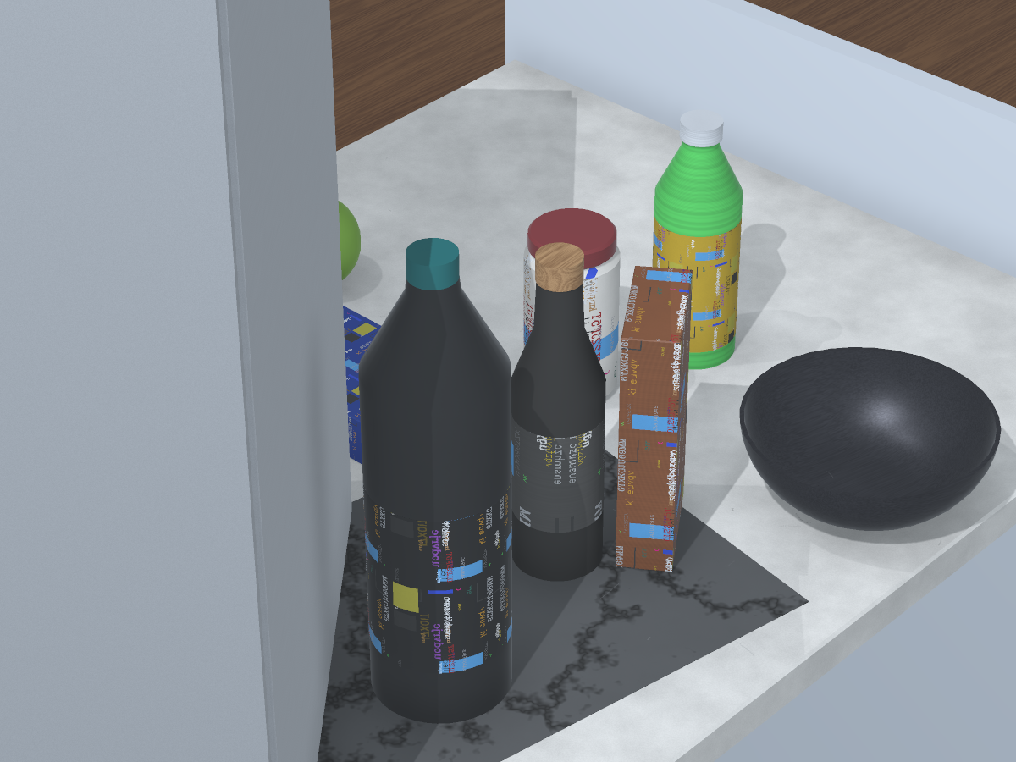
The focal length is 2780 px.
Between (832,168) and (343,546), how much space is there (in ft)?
1.946

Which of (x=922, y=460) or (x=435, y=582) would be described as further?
(x=922, y=460)

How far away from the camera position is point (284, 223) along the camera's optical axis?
1.442m

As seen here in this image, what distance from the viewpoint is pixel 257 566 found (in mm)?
1382

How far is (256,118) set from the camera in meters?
1.314

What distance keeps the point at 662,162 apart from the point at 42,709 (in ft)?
3.155

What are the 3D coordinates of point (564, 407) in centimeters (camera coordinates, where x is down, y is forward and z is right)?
(1.7, 172.7, 3.5)

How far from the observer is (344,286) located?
2.099 meters

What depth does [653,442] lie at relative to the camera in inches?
69.11

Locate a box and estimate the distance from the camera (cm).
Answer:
(653, 417), 174.5 cm

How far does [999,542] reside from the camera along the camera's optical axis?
2238 mm

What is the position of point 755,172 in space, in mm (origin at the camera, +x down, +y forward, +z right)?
(-168, 2237, 200)

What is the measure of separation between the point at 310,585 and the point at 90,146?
17.13 inches

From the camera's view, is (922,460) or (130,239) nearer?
(130,239)

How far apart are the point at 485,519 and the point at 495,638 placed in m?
0.095

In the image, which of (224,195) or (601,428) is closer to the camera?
(224,195)

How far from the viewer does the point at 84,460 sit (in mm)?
1338

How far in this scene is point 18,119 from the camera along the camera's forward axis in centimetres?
123.2
